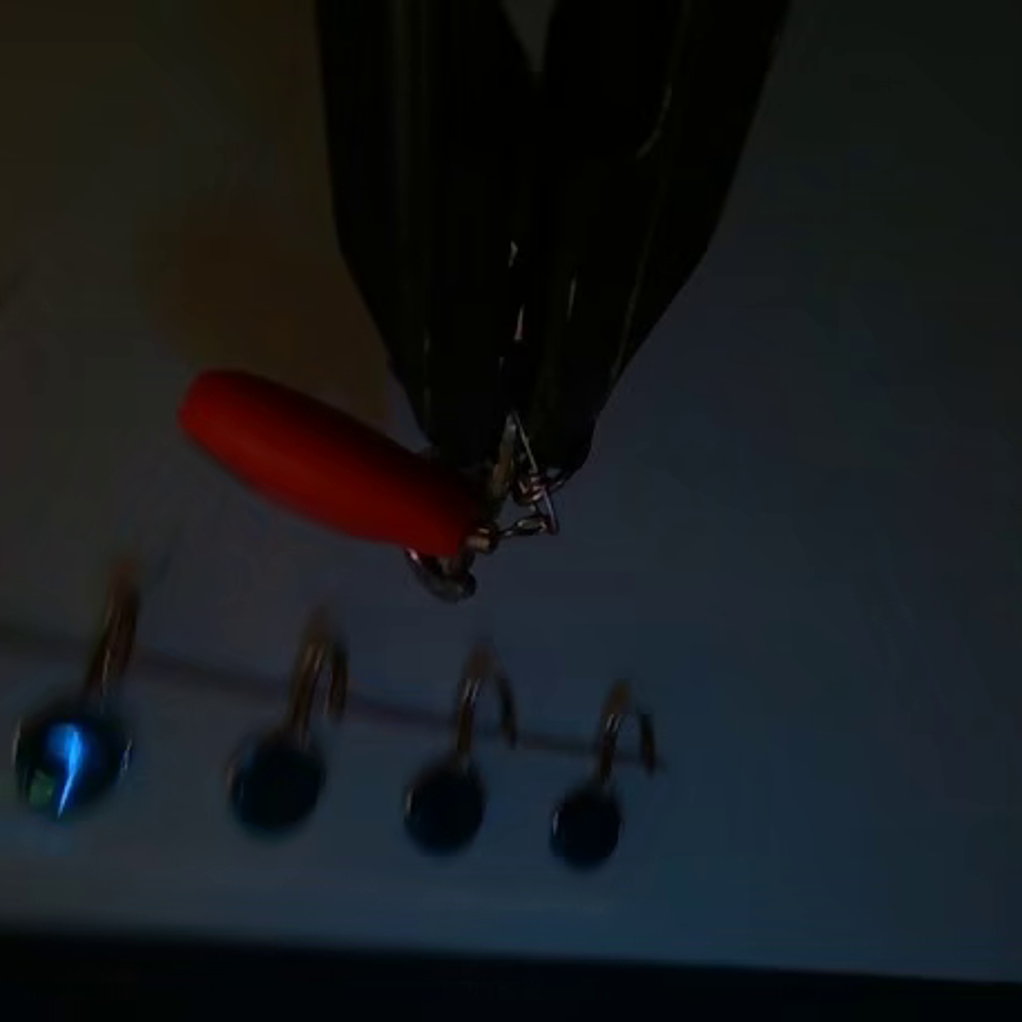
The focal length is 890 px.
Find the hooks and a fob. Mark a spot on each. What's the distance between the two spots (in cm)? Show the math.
Hooks: pixel (282, 753), depth ≈ 16.8 cm
Fob: pixel (322, 463), depth ≈ 11.2 cm
Offset in the image plane ≈ 5.1 cm
Depth offset = 16.8 − 11.2 = 5.6 cm
Straight-line distance = √(offset in the image plane² + depth offset²) = √(5.1² + 5.6²) = 7.6 cm
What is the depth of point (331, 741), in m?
0.174
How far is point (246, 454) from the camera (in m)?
0.117
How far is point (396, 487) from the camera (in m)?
0.110
